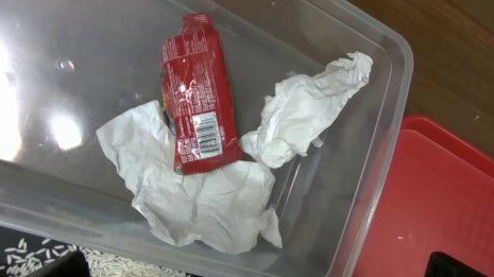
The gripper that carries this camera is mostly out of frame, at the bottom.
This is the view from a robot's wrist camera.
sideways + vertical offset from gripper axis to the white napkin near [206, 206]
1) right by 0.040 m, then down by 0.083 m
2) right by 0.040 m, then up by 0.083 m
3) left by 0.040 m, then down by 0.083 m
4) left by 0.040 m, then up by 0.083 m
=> 3) left by 0.040 m, then down by 0.083 m
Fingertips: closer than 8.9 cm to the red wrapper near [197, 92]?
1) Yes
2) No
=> 2) No
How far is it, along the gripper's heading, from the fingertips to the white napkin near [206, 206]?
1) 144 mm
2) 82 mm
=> 1) 144 mm
